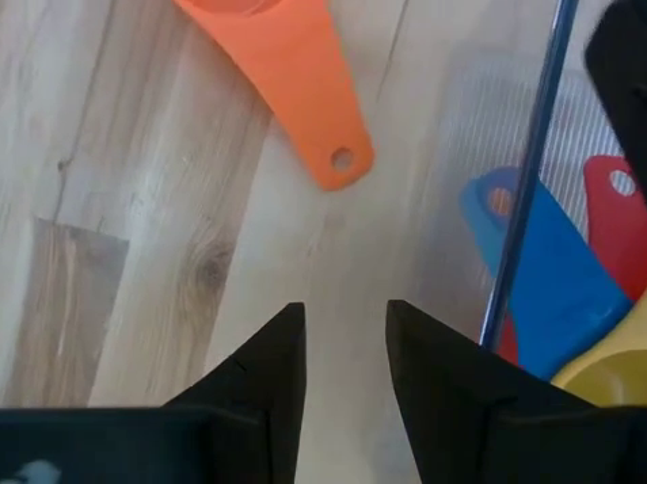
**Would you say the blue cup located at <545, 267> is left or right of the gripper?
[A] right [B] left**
[A]

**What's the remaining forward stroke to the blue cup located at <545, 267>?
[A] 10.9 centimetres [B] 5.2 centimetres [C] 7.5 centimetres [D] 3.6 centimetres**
[D]

